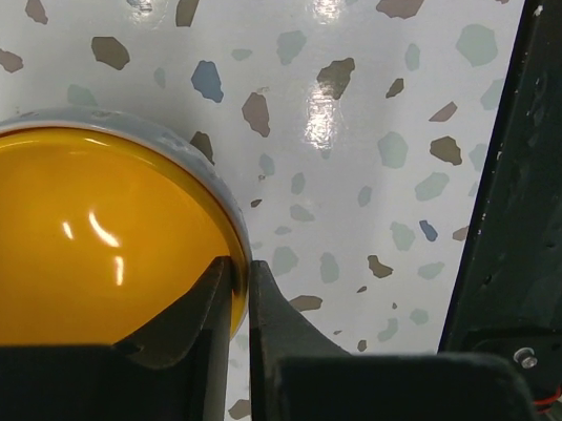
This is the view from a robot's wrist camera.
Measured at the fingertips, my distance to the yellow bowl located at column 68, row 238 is 7 cm.
